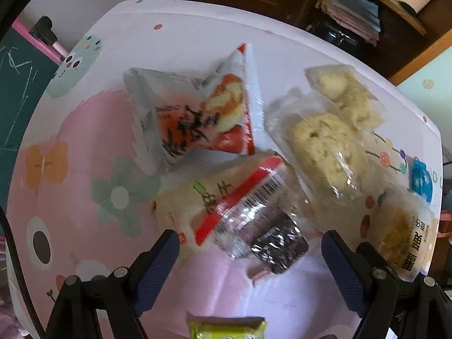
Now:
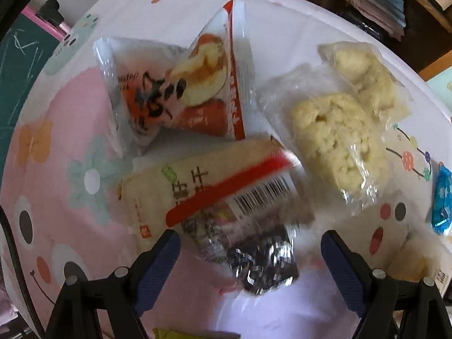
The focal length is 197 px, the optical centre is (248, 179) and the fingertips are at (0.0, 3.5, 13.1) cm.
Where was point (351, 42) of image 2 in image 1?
[333, 65]
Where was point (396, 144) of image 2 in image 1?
[374, 147]
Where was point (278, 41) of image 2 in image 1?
[274, 70]
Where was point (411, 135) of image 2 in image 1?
[387, 138]
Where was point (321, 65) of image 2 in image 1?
[309, 88]
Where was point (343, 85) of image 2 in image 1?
[328, 106]
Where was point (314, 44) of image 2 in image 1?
[302, 69]
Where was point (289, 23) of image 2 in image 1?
[281, 51]
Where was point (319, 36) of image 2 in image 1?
[306, 60]
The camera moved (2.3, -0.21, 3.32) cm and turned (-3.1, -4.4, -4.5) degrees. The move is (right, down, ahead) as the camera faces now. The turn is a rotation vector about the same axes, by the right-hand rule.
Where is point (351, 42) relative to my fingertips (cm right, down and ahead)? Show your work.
In image 1: (333, 65)
Lens distortion: too large to triangulate
Depth by eye ≈ 13.8 cm
Right of the camera ≈ 10.1 cm
Down from the camera ≈ -13.5 cm
From the fingertips = (right, down, depth) - fingertips = (10.1, -13.5, 13.8) - (0.0, 3.5, 13.1) = (10.1, -17.0, 0.7) cm
Between the fingers? no
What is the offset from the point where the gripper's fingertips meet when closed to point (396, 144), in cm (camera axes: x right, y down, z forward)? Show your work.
In image 1: (374, 147)
Lens distortion: too large to triangulate
Depth by eye ≈ 14.0 cm
Right of the camera ≈ 13.6 cm
Down from the camera ≈ -3.2 cm
From the fingertips = (right, down, depth) - fingertips = (13.6, -3.2, 14.0) - (0.0, 3.5, 13.1) = (13.6, -6.7, 0.9) cm
Between the fingers? no
